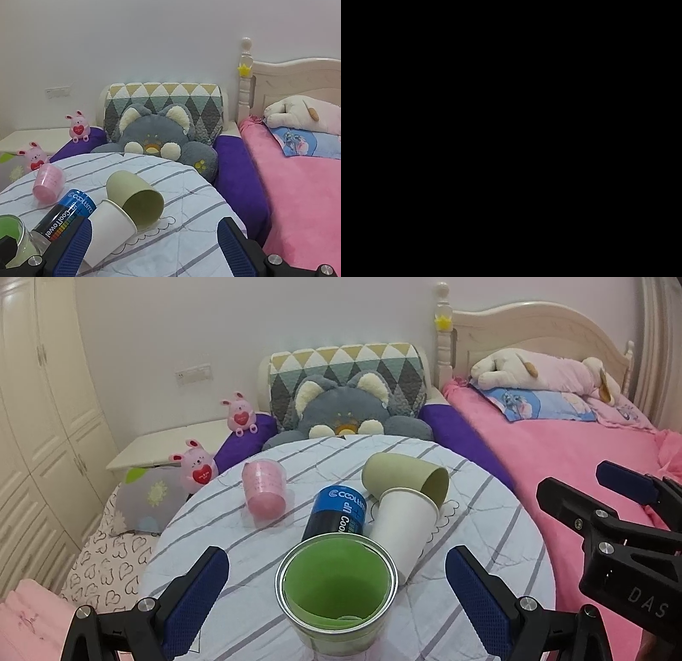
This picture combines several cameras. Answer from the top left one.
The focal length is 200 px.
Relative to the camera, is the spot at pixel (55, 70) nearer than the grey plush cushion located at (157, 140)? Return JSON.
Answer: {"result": false}
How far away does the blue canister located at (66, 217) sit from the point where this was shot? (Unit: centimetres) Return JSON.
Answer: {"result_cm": 25.4}
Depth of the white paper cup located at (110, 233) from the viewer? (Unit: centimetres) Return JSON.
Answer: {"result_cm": 24.1}
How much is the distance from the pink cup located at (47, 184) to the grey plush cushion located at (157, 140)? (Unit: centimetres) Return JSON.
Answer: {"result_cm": 64.8}
